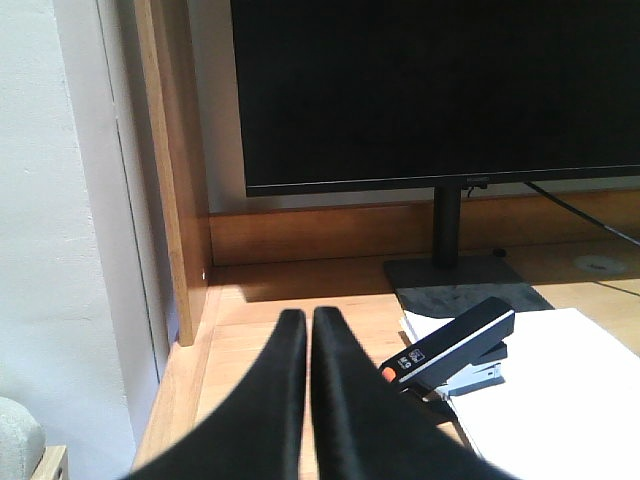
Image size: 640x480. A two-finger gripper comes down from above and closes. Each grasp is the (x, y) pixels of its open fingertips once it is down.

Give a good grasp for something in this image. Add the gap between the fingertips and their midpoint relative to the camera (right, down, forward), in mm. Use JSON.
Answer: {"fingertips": [[413, 338], [517, 354]], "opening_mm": 85, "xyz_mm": [132, 113, 431]}

